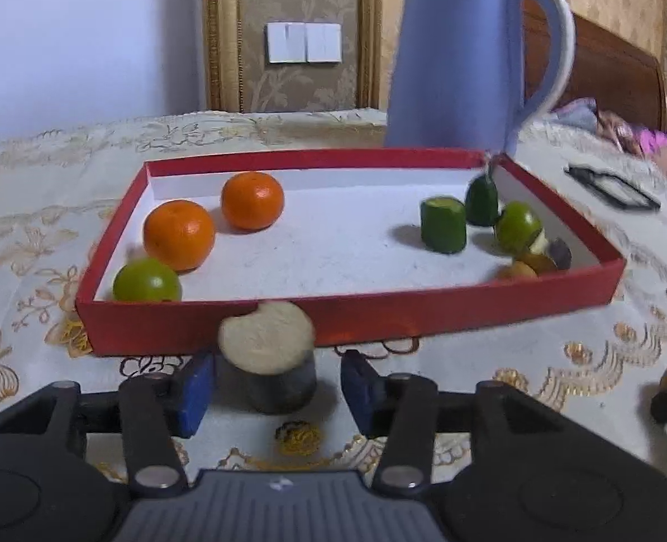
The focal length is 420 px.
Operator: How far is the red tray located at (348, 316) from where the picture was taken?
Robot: 18.8 cm
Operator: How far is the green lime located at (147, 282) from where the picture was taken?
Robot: 18.4 cm
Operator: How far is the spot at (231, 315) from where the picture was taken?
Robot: 17.2 cm
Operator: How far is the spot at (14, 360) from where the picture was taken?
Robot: 16.4 cm
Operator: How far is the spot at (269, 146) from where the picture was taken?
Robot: 45.3 cm
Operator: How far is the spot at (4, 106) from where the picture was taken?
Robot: 63.6 cm
